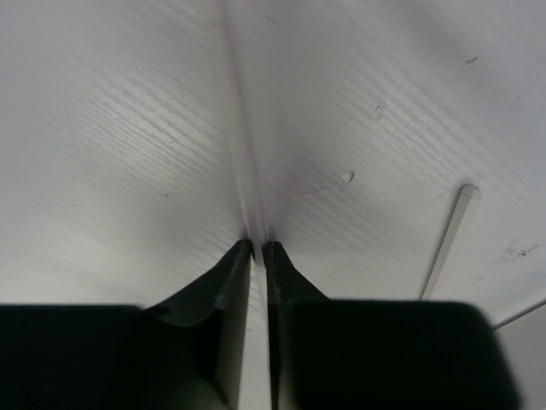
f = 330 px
- distance from camera to the point at (x=304, y=72) (m): 0.105
- the point at (x=201, y=198) distance to camera (m): 0.132
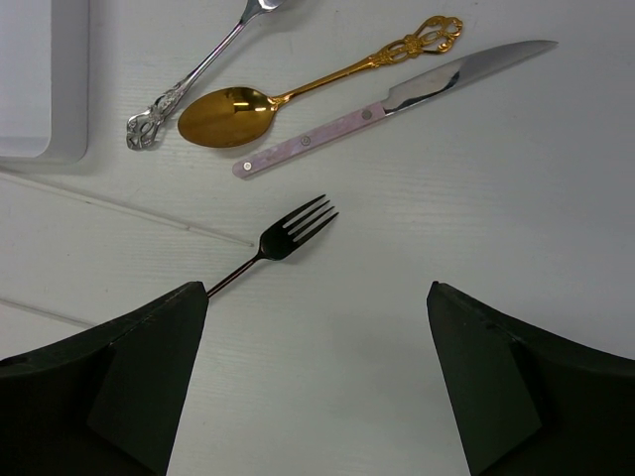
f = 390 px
- distance from camera to the point at (x=596, y=226) (m): 0.260
- the point at (x=101, y=132) distance to camera (m): 0.304
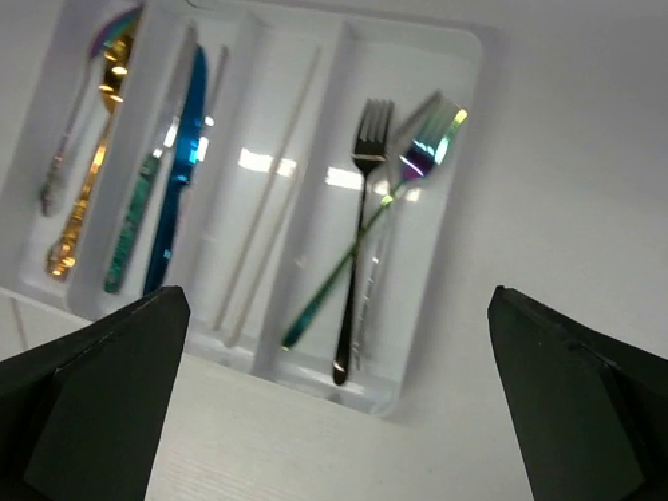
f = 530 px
- distance from camera to the point at (x=196, y=453) (m): 0.409
- the point at (x=305, y=228) distance to camera (m): 0.396
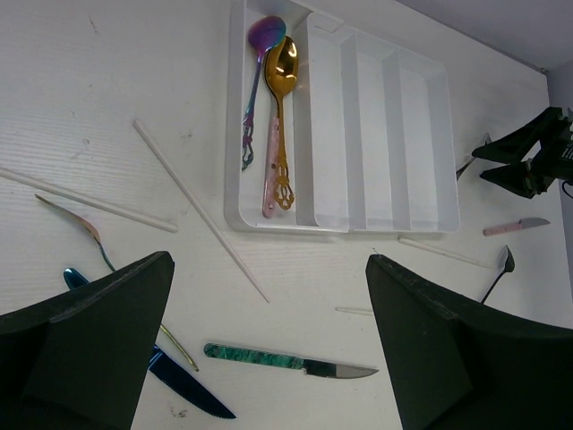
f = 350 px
- distance from camera to the point at (x=66, y=225) (m): 0.299
- the point at (x=251, y=43) distance to camera (m): 0.397
